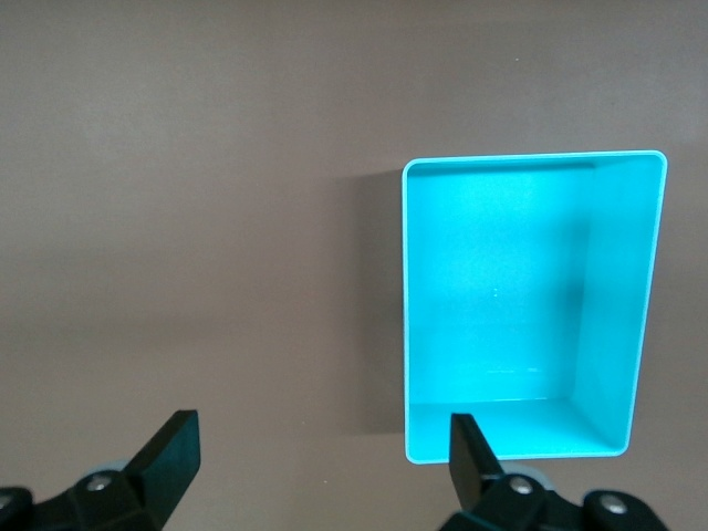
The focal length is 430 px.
Input: depth of the bin at (498, 288)
No need to be exact. Use a full sentence.
Output: The bin at (498, 288) is at a depth of 52 cm.
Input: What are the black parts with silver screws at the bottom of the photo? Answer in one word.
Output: Gripper
Input: What's the camera's distance to the point at (0, 191)? No need to be exact. Use a full sentence.
Output: From where the picture was taken, the point at (0, 191) is about 49 cm away.
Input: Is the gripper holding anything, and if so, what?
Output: No, nothing between its fingers
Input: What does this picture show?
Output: An empty bright blue rectangular bin sits on a plain grey-brown surface, with two black gripper fingers at the bottom edge.
